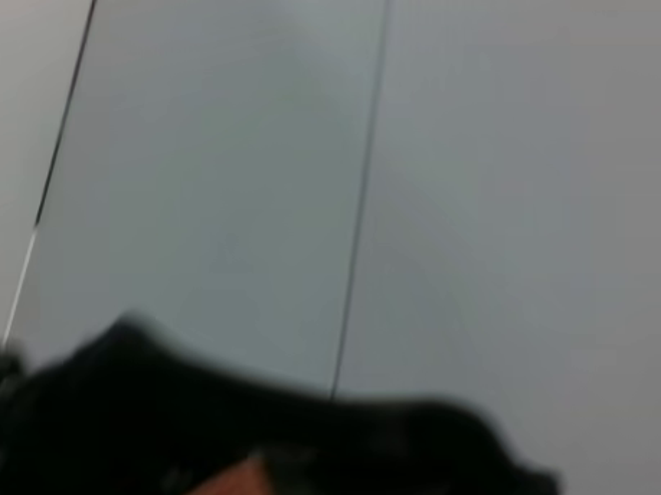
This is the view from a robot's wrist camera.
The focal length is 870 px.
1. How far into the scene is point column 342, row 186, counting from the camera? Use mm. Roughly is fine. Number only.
734
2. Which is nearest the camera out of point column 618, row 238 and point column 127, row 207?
point column 618, row 238
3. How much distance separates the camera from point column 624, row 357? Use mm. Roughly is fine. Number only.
586
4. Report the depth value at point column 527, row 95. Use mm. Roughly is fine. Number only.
680
